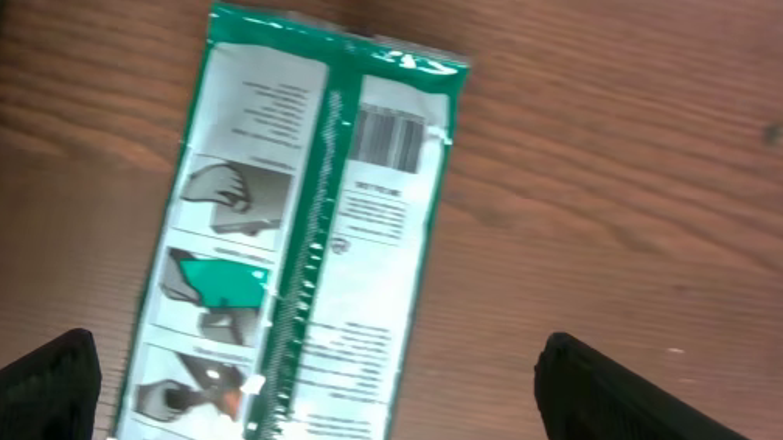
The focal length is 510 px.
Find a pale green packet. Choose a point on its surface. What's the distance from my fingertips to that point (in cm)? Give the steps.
Where the fingertips would meet: pixel (315, 359), depth ≈ 9.5 cm
Pale green packet: pixel (280, 297), depth ≈ 24.7 cm
Forward = object depth - fingertip depth = 24.7 - 9.5 = 15.2 cm
Right of the fingertips ≈ -1.9 cm
Down from the fingertips ≈ 2.3 cm
Total distance = √(forward² + right² + down²) = √(15.2² + (-1.9)² + 2.3²) = 15.5 cm
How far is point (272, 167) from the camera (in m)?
0.251
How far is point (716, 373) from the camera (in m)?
0.290
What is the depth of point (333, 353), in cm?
24.9
